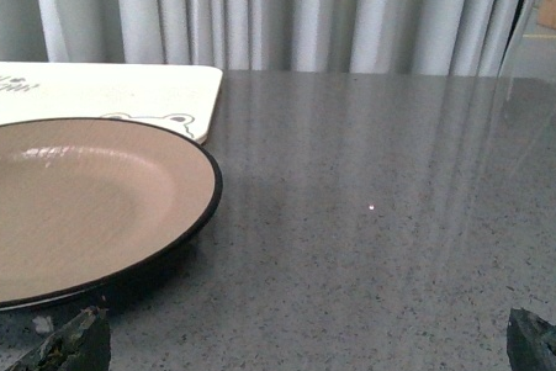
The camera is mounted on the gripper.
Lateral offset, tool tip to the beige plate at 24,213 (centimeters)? Left 16.1 cm.
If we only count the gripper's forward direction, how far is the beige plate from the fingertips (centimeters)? 20.0 cm.
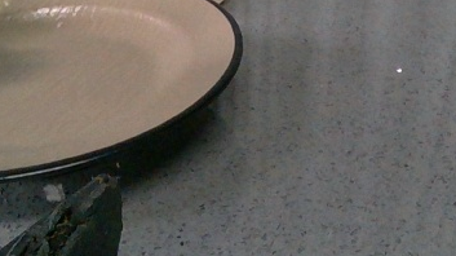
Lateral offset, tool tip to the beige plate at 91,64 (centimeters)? Left 12.9 cm.
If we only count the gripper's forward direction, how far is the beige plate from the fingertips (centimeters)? 21.6 cm.
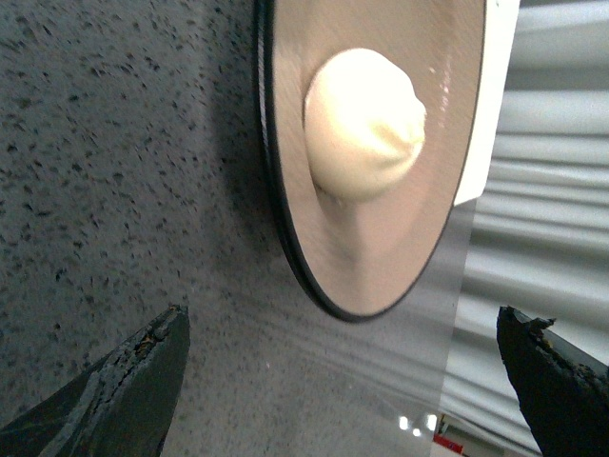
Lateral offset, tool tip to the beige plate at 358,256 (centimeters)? Right 1.7 cm.
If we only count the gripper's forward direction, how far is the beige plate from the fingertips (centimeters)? 7.2 cm.
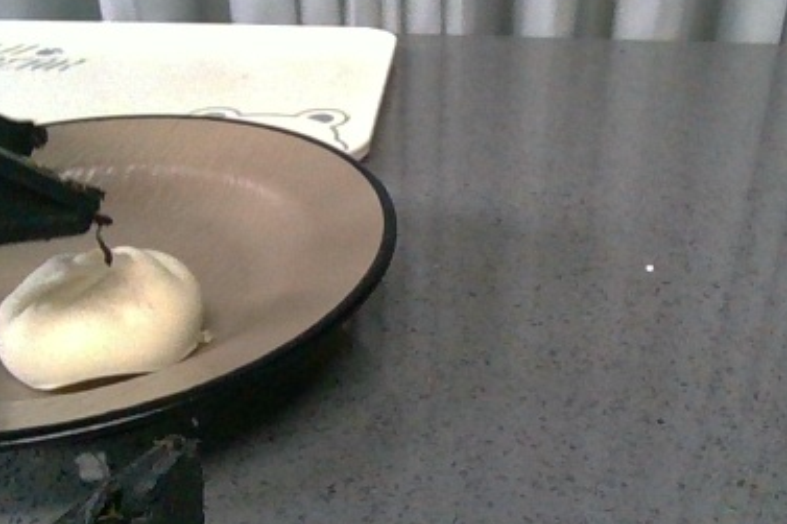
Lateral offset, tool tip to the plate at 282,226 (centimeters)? Left 7.6 cm.
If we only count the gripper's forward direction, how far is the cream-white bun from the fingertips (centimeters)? 11.9 cm.
